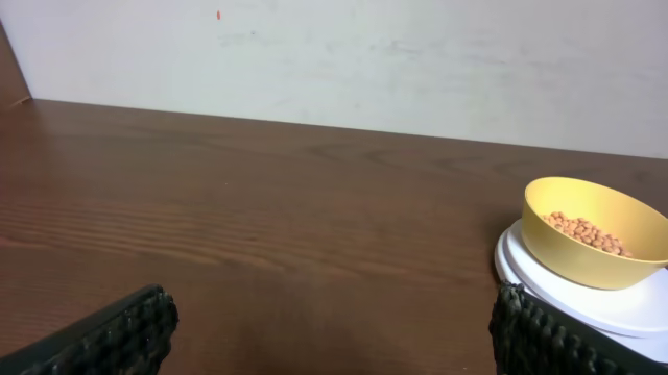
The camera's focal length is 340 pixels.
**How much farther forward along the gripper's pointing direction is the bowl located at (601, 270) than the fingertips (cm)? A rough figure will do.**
14 cm

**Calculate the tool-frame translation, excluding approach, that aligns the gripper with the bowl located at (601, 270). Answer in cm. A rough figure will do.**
right by 21 cm, then down by 10 cm

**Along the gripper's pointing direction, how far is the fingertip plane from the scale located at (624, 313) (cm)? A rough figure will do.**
12 cm

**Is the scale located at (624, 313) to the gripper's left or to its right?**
right

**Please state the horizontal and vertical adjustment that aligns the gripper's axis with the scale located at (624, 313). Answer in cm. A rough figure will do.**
right by 22 cm, then down by 13 cm

